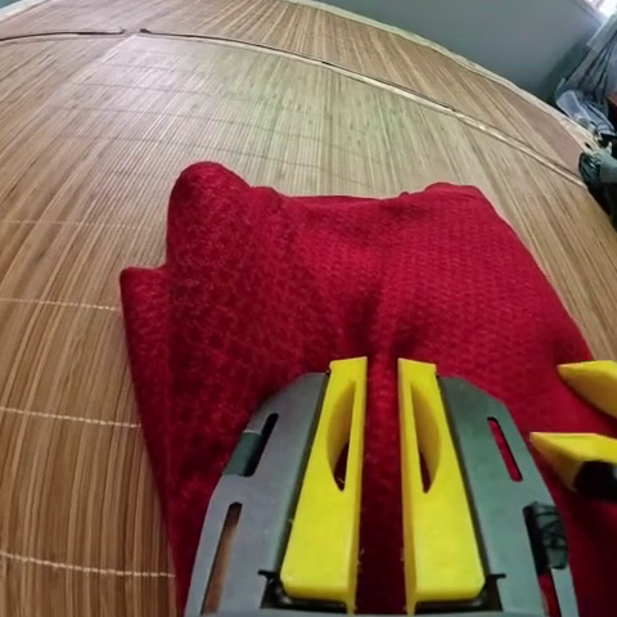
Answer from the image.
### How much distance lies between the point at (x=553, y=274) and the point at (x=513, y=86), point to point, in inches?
56.9 inches

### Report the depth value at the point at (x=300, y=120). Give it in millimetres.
451 millimetres

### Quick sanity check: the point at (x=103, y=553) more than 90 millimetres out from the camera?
yes

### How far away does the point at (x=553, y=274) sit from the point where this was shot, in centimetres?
42.0 centimetres

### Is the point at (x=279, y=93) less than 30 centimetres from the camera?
no

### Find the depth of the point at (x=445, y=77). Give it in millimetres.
898 millimetres

